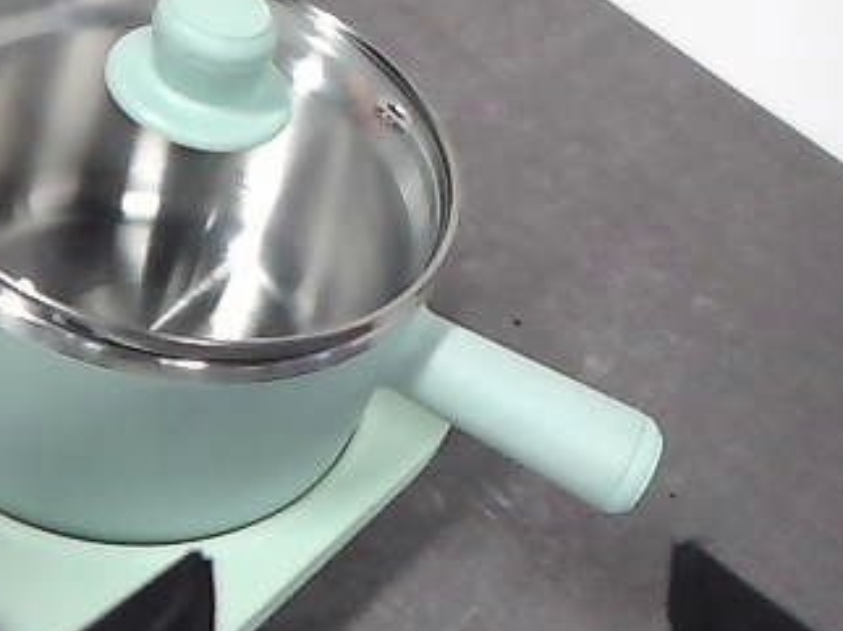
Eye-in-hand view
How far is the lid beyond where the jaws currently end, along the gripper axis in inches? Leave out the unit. 9.4
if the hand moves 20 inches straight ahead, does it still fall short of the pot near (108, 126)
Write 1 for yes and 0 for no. 0
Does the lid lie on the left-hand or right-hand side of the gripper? left
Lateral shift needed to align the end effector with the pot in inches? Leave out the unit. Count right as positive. -3.8
